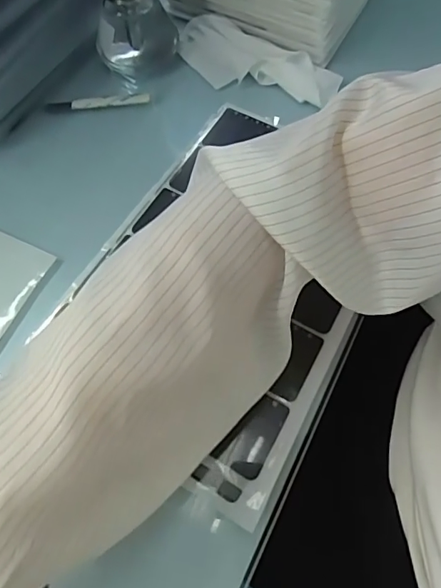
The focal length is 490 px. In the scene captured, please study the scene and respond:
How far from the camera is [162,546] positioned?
0.316 meters

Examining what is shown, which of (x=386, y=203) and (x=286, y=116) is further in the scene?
(x=286, y=116)

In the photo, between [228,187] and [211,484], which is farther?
[211,484]

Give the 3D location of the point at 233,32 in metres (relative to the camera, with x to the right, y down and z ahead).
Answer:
(0.013, -0.270, 0.471)

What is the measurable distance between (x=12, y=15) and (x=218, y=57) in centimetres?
19.4

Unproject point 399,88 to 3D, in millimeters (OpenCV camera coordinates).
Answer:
(83, -95, 212)

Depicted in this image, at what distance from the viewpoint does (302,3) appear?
0.418 m

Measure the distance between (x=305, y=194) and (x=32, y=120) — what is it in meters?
0.348

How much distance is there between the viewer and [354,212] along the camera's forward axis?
0.239 metres

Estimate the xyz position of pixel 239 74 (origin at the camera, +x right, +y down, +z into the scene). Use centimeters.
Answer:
(1.9, -21.9, 46.1)

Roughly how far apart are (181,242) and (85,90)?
310 mm

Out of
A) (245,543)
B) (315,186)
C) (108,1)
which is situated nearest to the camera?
(315,186)

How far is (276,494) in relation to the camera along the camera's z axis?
324 mm

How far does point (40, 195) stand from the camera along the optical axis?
49.4 centimetres

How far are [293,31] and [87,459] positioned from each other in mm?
414

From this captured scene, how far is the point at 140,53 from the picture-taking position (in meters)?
0.466

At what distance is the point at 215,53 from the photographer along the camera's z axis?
47.8 cm

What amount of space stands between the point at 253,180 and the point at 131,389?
11.1cm

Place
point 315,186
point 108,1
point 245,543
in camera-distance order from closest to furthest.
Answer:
1. point 315,186
2. point 245,543
3. point 108,1

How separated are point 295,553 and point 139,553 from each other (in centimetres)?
19.4

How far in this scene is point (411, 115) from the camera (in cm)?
20.1

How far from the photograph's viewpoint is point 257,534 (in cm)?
31.6

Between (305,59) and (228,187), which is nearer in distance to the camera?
(228,187)
